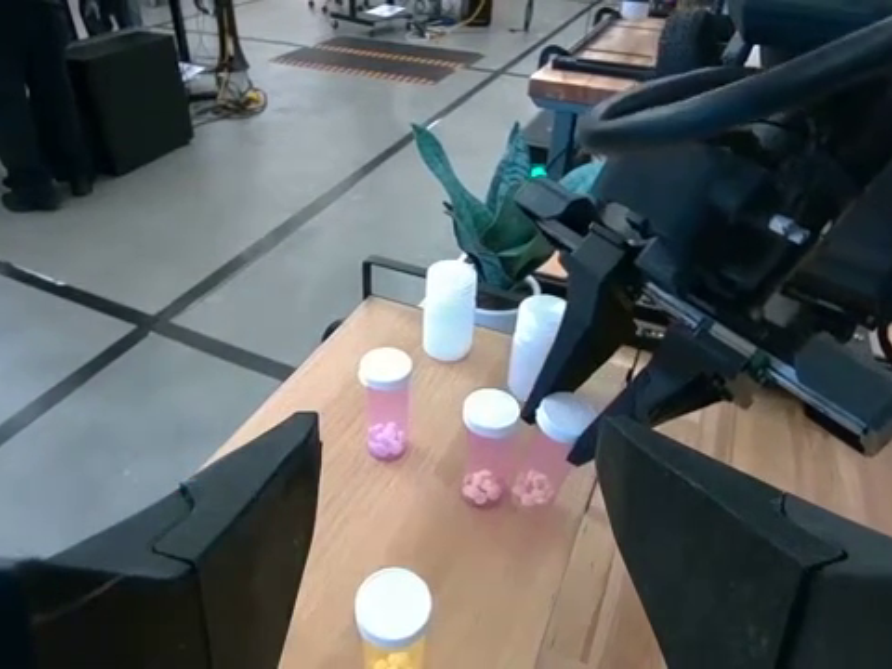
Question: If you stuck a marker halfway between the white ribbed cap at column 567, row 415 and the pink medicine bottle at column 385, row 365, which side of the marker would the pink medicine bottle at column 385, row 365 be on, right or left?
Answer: left

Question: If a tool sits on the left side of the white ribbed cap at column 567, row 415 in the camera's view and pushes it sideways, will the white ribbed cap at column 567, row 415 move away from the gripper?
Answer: yes

